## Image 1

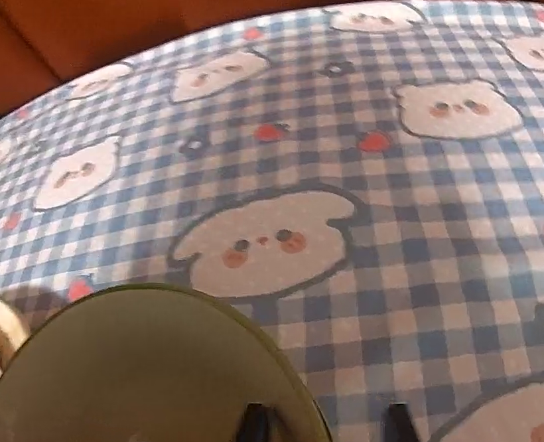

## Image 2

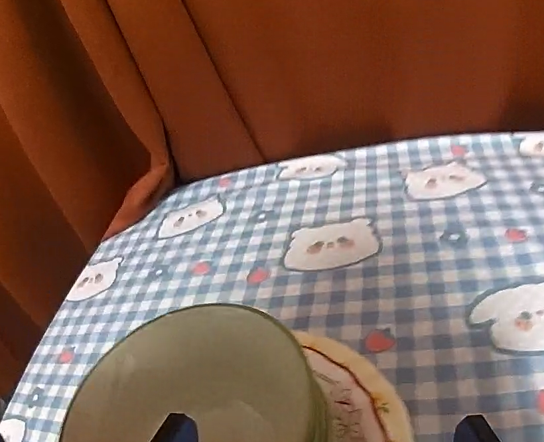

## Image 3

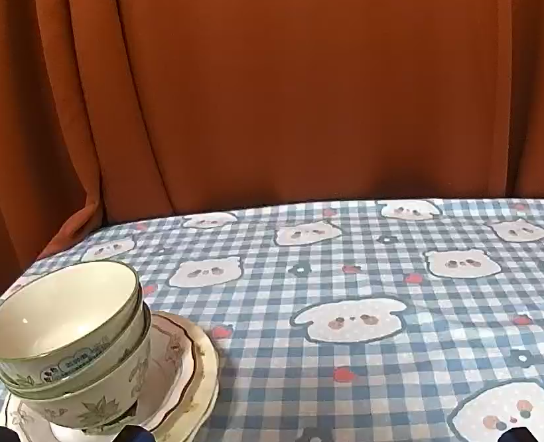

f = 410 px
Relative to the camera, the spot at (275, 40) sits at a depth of 58.7 cm.
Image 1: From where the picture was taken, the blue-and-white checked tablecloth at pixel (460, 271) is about 20.7 cm away.
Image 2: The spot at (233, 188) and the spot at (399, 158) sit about 23.3 cm from each other.
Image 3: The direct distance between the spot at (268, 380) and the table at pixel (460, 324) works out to 19.7 cm.
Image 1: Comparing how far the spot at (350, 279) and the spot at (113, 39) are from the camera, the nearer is the spot at (350, 279).
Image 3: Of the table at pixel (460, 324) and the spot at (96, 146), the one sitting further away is the spot at (96, 146).
